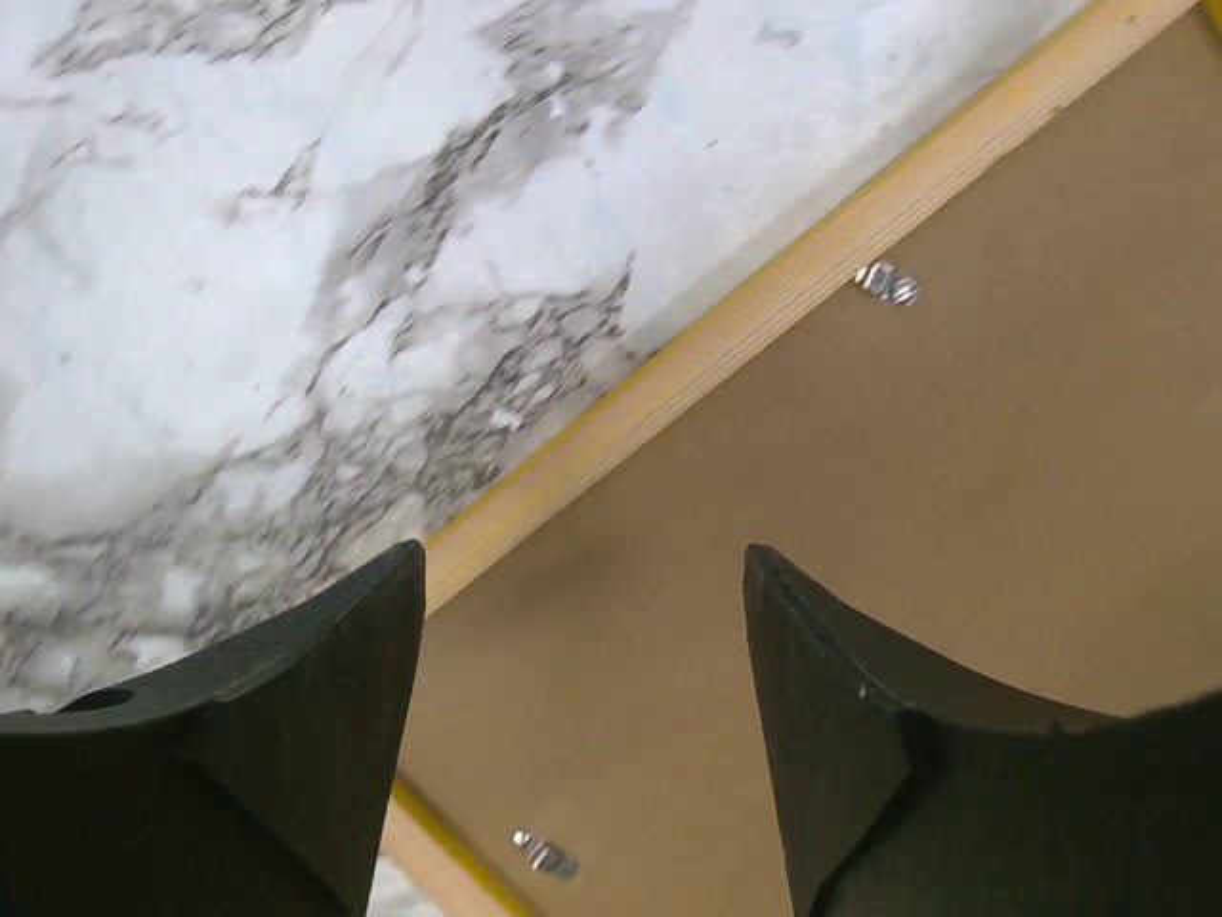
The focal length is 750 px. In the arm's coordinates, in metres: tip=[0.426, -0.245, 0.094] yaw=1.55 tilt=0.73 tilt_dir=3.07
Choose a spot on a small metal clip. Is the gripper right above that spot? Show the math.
Small metal clip: pixel (881, 277)
Going straight down, the gripper lands at: (583, 501)
Gap right in the picture: about 0.082 m
Gap up in the picture: about 0.062 m
Picture right, in the arm's axes = (cos(yaw), sin(yaw)) = (cos(1.55), sin(1.55)) = (0.021, 1.000)
Picture up, in the arm's axes = (-sin(yaw), cos(yaw)) = (-1.000, 0.021)
Move = gap right * picture right + gap up * picture up = 0.082 * (0.021, 1.000) + 0.062 * (-1.000, 0.021) = (-0.060, 0.083) m
New position = tip + move = (0.426, -0.245) + (-0.060, 0.083) = (0.366, -0.162) m
Distance to move = sqrt((-0.060)^2 + 0.083^2) = 0.102 m
Lined up (within 0.02 m)? 0.102 >= 0.02, so no
